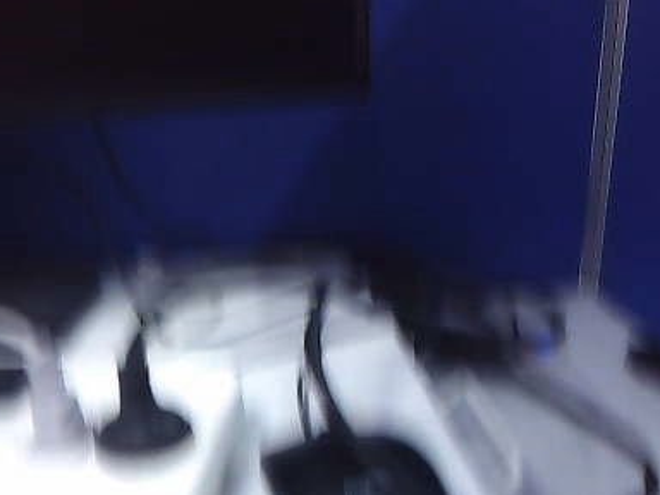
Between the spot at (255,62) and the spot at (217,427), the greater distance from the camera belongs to the spot at (255,62).
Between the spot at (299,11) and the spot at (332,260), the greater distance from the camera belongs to the spot at (332,260).
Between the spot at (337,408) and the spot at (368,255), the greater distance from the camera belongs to the spot at (368,255).
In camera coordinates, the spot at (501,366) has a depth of 52.9 cm.
